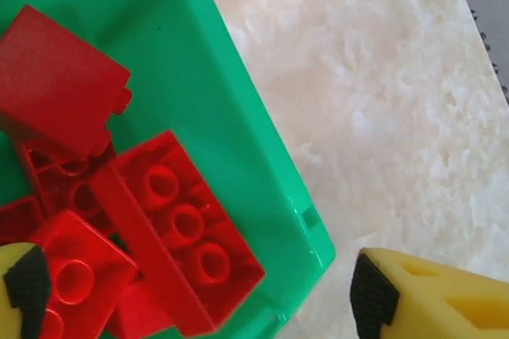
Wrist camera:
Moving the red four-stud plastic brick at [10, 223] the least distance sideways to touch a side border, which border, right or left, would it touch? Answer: left
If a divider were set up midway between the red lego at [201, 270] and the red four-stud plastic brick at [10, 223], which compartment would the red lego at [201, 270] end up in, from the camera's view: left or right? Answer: right
